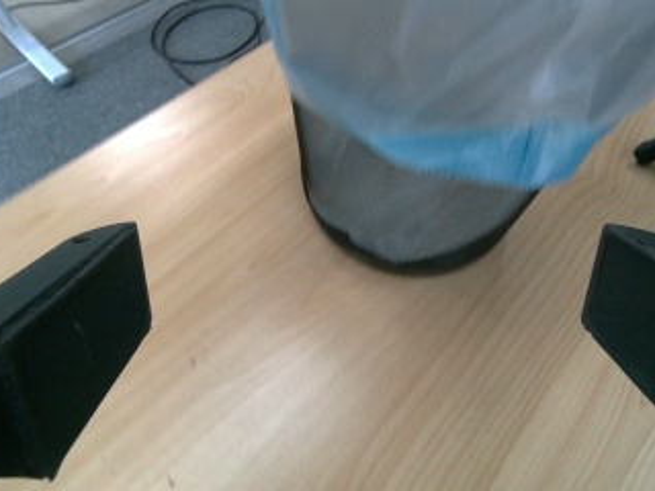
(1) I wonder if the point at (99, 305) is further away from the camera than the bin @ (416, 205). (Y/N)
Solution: N.
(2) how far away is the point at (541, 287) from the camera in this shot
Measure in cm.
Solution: Around 36.2 cm.
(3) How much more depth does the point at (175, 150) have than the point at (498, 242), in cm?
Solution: Around 5.8 cm.
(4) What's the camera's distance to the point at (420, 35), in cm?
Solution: Around 17.2 cm.
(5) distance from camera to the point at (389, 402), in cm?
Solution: Around 31.7 cm.
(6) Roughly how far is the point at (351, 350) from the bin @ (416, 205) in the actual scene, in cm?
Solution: Around 12.3 cm.
